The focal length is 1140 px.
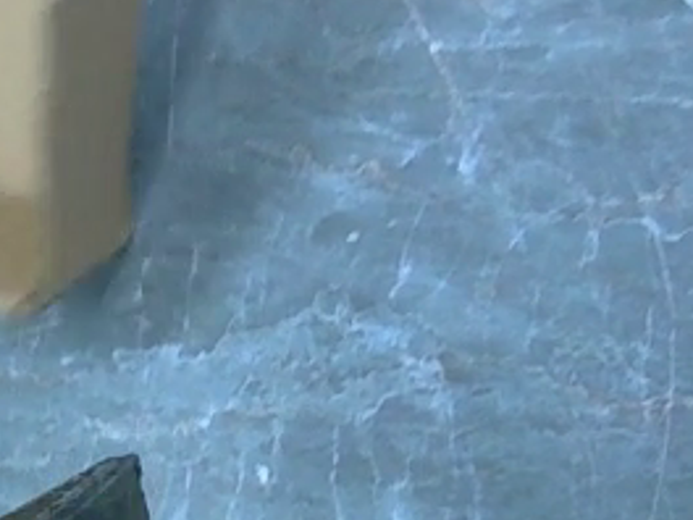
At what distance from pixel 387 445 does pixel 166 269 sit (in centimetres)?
8.8

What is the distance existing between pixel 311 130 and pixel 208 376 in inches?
3.28

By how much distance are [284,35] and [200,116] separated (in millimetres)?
38

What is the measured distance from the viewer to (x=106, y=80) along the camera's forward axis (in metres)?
0.327

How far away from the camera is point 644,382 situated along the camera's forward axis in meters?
0.299

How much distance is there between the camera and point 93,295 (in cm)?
34.8

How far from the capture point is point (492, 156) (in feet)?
1.113

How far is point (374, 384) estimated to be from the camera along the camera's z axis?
31.6 cm

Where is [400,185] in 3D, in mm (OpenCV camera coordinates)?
(17, -22, 342)

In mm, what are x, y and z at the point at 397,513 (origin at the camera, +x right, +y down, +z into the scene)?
(14, 68, 299)

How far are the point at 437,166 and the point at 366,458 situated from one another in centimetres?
9.1

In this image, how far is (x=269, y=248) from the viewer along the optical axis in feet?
1.123

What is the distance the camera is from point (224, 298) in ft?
1.111

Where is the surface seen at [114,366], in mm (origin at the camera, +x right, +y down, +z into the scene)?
(-66, 31, 337)

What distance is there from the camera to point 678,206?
31.9cm

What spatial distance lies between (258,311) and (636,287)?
109 millimetres

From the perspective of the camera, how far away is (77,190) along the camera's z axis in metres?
0.325
